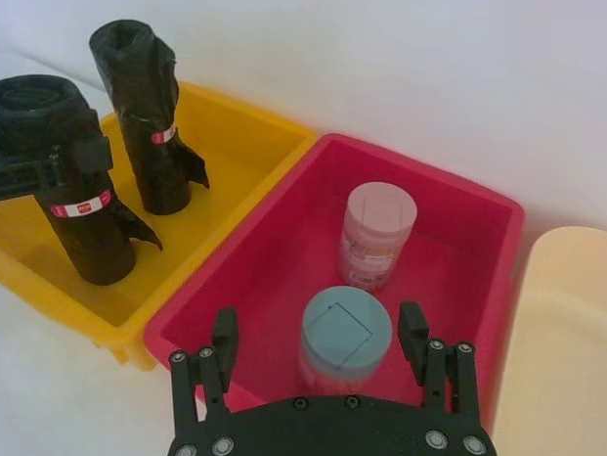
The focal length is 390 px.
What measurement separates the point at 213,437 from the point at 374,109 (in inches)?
11.53

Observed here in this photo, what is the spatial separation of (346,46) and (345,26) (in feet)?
0.048

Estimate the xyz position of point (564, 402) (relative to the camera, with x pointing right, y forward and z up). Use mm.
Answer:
(191, 278, -128)

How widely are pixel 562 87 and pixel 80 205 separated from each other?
1.065 ft

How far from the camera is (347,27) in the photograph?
11.80 inches

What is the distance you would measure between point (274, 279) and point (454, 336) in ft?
0.489

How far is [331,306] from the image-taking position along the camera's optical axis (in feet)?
0.717

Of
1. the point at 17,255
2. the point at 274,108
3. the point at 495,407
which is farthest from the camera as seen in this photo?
the point at 274,108

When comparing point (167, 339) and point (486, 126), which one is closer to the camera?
point (167, 339)

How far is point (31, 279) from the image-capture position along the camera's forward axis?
0.235 meters

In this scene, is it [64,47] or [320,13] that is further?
[64,47]

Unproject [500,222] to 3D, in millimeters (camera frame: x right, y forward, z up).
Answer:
(161, 312, 4)

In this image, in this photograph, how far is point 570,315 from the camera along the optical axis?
1.044 ft

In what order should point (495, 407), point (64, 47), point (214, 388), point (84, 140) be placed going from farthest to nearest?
point (64, 47)
point (84, 140)
point (495, 407)
point (214, 388)

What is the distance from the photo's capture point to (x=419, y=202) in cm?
34.3

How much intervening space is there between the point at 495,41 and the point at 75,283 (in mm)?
363

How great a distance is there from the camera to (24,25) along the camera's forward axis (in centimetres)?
50.5

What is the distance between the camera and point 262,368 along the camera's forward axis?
279mm

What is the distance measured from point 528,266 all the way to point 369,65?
19.2 cm

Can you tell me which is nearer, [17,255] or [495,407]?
[495,407]

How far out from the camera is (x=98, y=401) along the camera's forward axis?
0.262 meters

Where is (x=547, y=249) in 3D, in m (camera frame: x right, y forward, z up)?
(0.185, 0.288, -0.016)

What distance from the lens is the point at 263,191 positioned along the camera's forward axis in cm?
29.9
